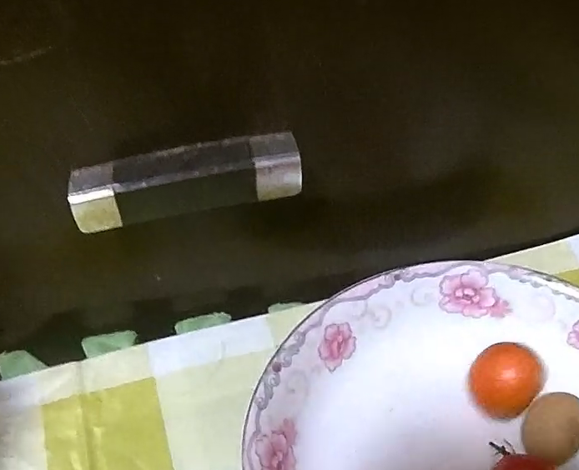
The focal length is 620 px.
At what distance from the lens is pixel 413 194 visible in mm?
281

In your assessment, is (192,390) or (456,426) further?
(192,390)

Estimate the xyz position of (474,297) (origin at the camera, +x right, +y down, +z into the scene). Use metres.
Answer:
(0.082, 0.026, 0.267)

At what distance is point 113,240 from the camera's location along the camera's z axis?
10.31 inches

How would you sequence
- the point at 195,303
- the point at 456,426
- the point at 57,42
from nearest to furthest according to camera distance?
the point at 57,42
the point at 456,426
the point at 195,303

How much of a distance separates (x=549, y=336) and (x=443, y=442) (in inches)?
2.80

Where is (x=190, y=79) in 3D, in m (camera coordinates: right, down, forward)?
(-0.037, -0.059, 0.228)

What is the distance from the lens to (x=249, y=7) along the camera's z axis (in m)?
0.21

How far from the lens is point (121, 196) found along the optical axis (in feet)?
0.76

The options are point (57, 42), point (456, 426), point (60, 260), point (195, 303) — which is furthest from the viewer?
point (195, 303)

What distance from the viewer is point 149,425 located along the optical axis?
0.827ft

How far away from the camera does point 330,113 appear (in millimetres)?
248

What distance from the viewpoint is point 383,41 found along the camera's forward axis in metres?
0.23

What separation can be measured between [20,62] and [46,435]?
0.16 meters

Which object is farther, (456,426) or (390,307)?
(390,307)

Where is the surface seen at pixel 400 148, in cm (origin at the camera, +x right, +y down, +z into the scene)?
(4.7, -3.8, 26.5)

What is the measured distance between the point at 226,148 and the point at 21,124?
0.266 ft

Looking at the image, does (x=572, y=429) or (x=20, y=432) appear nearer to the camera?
(x=572, y=429)

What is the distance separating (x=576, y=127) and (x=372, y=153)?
10.3 cm

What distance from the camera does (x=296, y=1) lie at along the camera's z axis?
21.7 cm

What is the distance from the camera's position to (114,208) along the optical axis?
9.19 inches

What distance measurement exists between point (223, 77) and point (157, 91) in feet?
0.08

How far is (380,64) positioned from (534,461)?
0.16 meters
